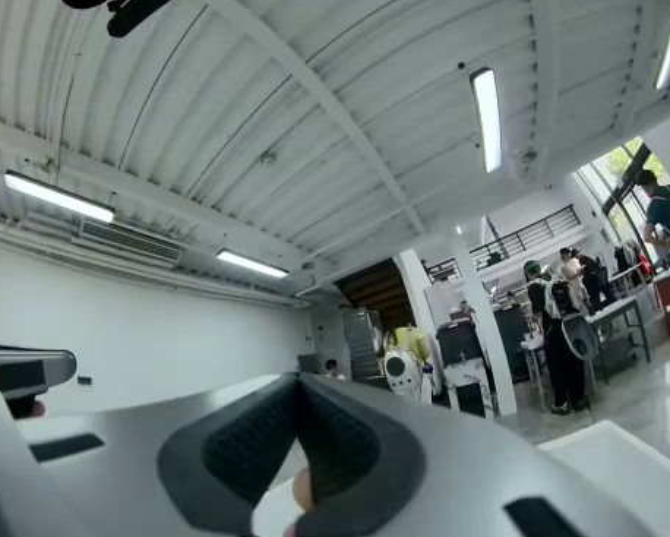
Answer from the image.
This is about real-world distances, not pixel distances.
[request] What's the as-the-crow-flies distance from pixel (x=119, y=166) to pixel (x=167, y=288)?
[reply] 207.1 cm.
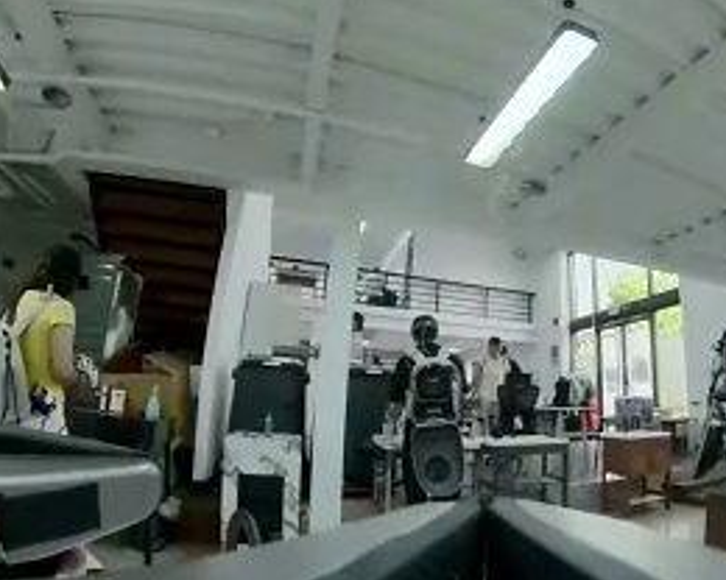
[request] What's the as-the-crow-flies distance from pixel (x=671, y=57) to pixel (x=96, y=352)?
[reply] 434.9 cm.
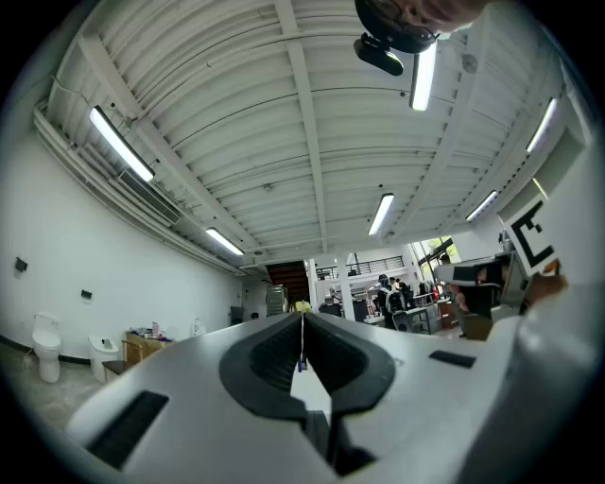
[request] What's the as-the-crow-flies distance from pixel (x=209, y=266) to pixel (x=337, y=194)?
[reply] 386.3 cm.
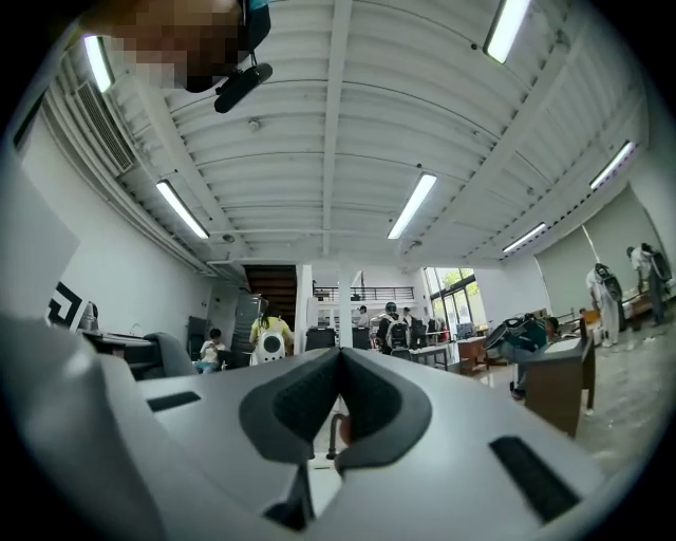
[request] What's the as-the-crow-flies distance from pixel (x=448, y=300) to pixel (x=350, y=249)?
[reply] 489.3 cm.
